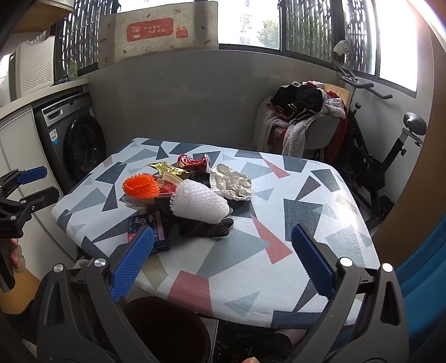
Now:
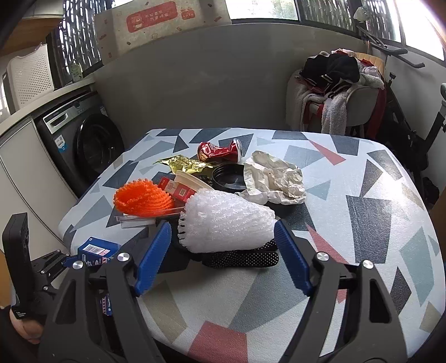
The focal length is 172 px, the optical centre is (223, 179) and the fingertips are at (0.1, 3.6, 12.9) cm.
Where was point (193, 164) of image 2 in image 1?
[175, 169]
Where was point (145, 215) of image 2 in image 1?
[146, 197]
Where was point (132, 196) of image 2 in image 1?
[138, 184]
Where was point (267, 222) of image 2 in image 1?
[223, 204]
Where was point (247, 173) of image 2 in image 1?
[212, 178]
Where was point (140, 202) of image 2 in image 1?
[143, 187]
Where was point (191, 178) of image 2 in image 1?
[174, 177]
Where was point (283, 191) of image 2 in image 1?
[235, 191]
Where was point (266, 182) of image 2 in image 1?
[224, 184]
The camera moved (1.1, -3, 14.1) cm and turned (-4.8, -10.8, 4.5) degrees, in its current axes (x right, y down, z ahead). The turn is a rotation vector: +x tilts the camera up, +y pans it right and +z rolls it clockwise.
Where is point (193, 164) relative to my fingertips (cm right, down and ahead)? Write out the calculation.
In image 1: (175, 169)
Lens distortion: too large to triangulate
Estimated depth ≈ 34.6 cm
Right of the camera = (x − centre x) × depth / focal length = (193 − 223) × 34.6 / 172 = -6.0 cm
Down from the camera = (y − centre y) × depth / focal length = (164 − 179) × 34.6 / 172 = -3.0 cm
Offset = (right, down, depth) − fingertips = (-6.0, -3.0, 34.6) − (0.1, 3.6, 12.9) = (-6.1, -6.6, 21.7) cm
If I closed now, would that point be between the fingertips? no
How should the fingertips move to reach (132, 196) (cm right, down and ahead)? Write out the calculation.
In image 1: (138, 184)
Lens distortion: large, but it has little effect on this depth
Without the rotation = (138, 184) rotated by (4.8, 10.8, -4.5) degrees = (175, 175)
Disparity in x = 175 − 132 = 43 px
Pixels from centre = 175 − 223 = -48 px
Depth = (focal length × move right − pixels from centre × move ahead) / disparity = (172 × 1.1 − (-48) × 14.1) / 43 = (189.2 − (-676.8)) / 43 = 866 / 43 = 20.1 cm
Right of the camera ≈ -11.8 cm
Down from the camera ≈ 2.3 cm
Offset = (right, down, depth) − fingertips = (-11.8, 2.3, 20.1) − (0.1, 3.6, 12.9) = (-11.9, -1.3, 7.2) cm
If I closed now, would that point be between the fingertips? no
